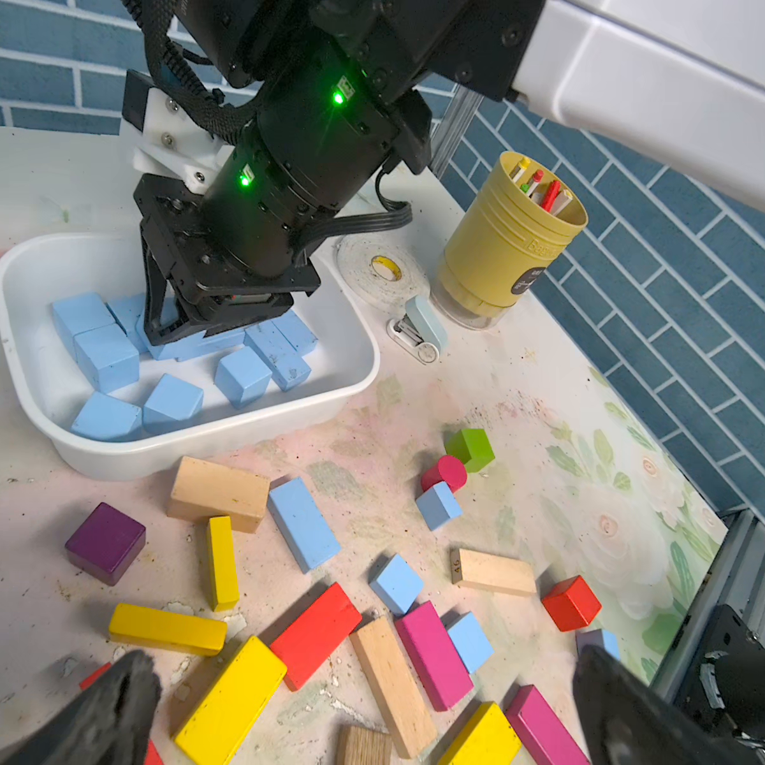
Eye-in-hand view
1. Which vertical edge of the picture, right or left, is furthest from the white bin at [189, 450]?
right
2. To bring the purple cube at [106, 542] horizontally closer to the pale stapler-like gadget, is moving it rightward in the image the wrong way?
no
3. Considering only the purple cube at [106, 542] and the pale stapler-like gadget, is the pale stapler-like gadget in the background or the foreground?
the background
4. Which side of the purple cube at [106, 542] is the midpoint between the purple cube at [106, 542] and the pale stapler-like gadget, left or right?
right
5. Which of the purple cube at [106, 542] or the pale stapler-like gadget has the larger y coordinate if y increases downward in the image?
the purple cube
